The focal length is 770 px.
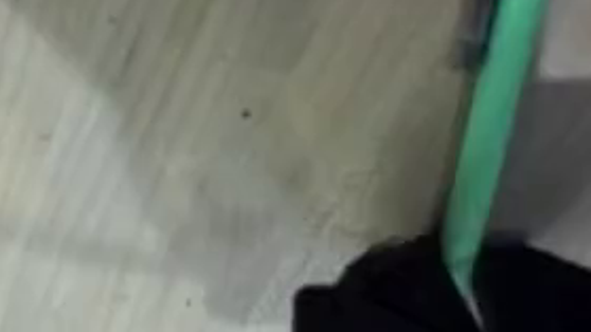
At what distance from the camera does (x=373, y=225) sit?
0.658 ft

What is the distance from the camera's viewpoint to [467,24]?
176 millimetres

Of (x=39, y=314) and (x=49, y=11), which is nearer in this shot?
(x=49, y=11)

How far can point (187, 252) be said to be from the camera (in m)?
0.20

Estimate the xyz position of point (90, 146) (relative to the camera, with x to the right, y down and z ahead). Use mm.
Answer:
(-49, -4, 182)

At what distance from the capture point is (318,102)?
0.18 meters

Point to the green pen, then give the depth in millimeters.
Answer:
(507,77), 177 millimeters

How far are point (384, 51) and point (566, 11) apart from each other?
0.137 feet

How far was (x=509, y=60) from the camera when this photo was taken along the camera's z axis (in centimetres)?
17.5

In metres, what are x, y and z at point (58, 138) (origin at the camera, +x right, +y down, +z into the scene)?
(-0.056, -0.006, 0.180)

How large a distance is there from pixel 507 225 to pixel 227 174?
0.248 feet

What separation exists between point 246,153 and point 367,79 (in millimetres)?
34

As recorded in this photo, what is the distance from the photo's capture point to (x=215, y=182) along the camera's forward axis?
190mm

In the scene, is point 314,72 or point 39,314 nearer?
point 314,72

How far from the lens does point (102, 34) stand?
6.67 inches

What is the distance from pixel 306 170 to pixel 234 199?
0.064 ft

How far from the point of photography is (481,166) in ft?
0.61

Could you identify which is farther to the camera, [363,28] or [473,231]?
[473,231]
